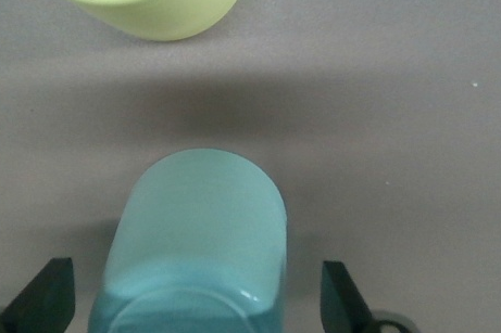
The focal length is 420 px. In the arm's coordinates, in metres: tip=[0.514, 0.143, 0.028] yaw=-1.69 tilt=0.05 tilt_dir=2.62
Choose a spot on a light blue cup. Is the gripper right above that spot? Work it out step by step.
Light blue cup: pixel (189, 302)
Going straight down, the gripper lands at: (202, 271)
Offset right in the picture ≈ 0.001 m
Offset up in the picture ≈ 0.018 m, after correcting for the viewing angle (in raw pixels, the point is below the landing spot)
Picture right, in the arm's axes = (cos(yaw), sin(yaw)) = (cos(-1.69), sin(-1.69)) = (-0.119, -0.993)
Picture up, in the arm's axes = (-sin(yaw), cos(yaw)) = (0.993, -0.119)
Move = offset right · picture right + offset up · picture up = 0.001 · (-0.119, -0.993) + 0.018 · (0.993, -0.119) = (0.018, -0.003) m
New position = tip + move = (0.514, 0.143) + (0.018, -0.003) = (0.532, 0.140) m
Distance to move = √(0.018² + (-0.003)²) = 0.018 m
Lined up (within 0.02 m)? 0.018 < 0.02, so yes
